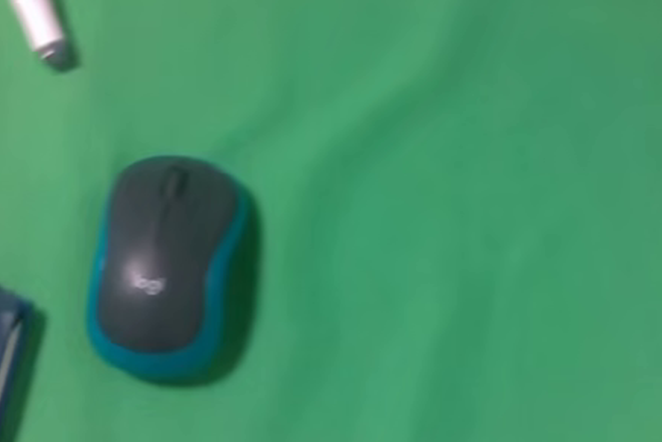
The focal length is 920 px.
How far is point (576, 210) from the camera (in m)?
0.434
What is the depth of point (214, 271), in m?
0.383
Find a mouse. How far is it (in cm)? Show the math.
Pixel: (173, 224)
Edges: (141, 377), (186, 159)
Size in pixels = sqrt((186 - 141)^2 + (377 - 159)^2) = 223 px
True size: about 9.6 cm
Distance from the camera = focal length * true size / size in pixels = 920 * 9.6 / 223 = 39.6 cm
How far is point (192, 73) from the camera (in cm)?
44.3
